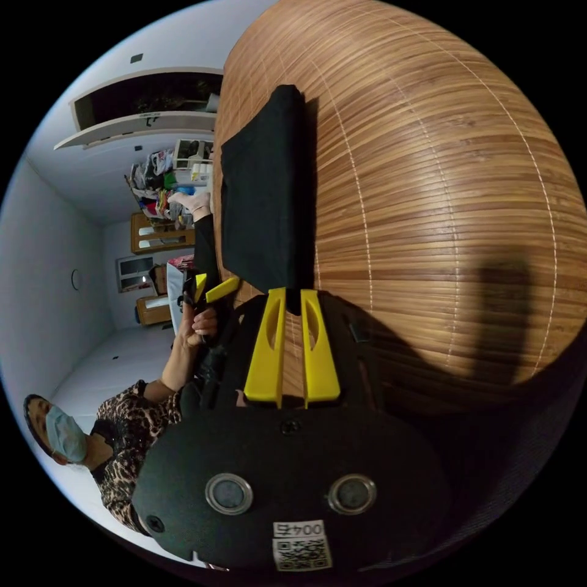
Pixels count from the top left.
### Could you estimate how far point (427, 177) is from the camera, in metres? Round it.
0.08 m

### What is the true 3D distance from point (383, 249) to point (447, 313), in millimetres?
71 mm

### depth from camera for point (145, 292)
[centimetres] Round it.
407 cm

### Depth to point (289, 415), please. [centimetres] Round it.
5 cm

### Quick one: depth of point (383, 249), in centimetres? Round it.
13 cm

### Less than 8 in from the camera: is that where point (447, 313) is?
yes

